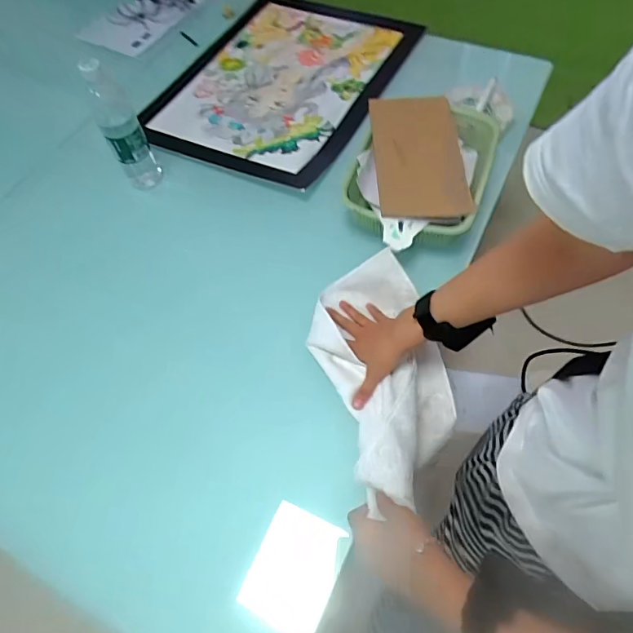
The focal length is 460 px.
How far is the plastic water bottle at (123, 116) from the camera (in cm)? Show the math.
Opposite edges: (86, 59), (150, 189)
Real size ≈ 26.5 cm
Apparent size = sqrt((150 - 86)^2 + (189 - 59)^2) = 145 px
Distance from the camera = focal length * real size / apparent size = 460 * 26.5 / 145 = 84.1 cm
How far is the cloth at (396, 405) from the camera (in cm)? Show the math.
Opposite edges: (331, 286), (414, 509)
Real size ≈ 32.4 cm
Apparent size = sqrt((414 - 331)^2 + (509 - 286)^2) = 238 px
Distance from the camera = focal length * real size / apparent size = 460 * 32.4 / 238 = 62.6 cm
